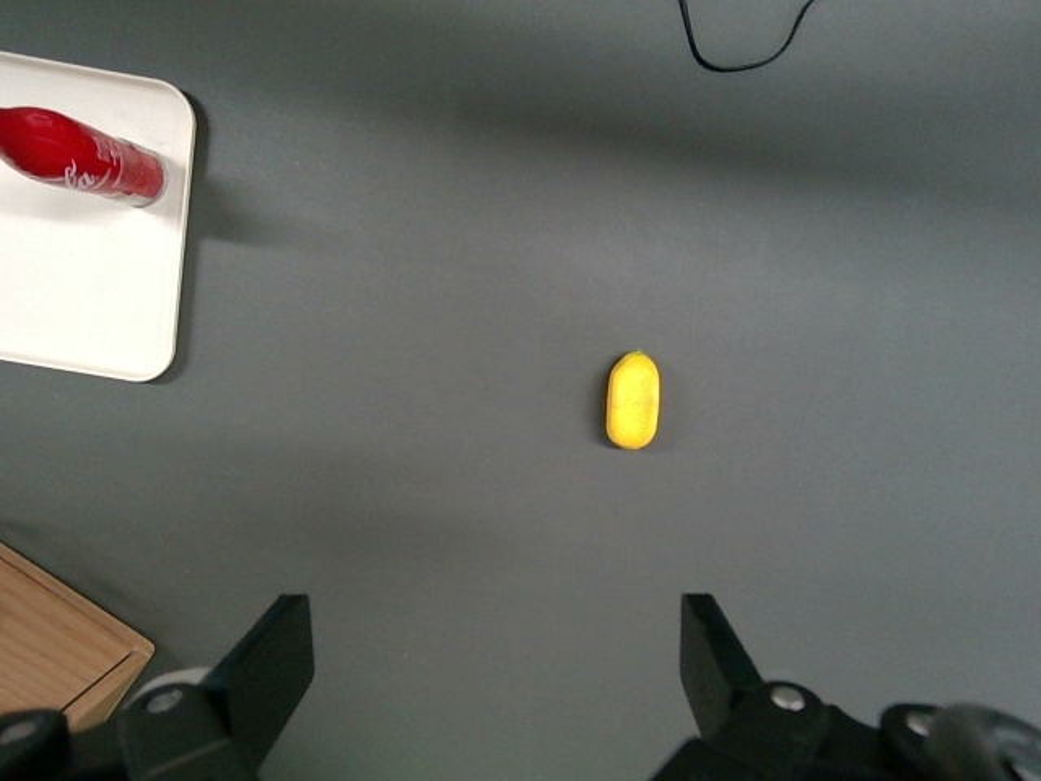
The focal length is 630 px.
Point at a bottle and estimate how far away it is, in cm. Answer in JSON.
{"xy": [44, 145], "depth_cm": 43.5}
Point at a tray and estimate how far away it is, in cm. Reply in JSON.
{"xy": [91, 264], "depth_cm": 56.8}
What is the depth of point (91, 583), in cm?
61.2
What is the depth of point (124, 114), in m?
0.55
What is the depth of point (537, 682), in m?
0.64
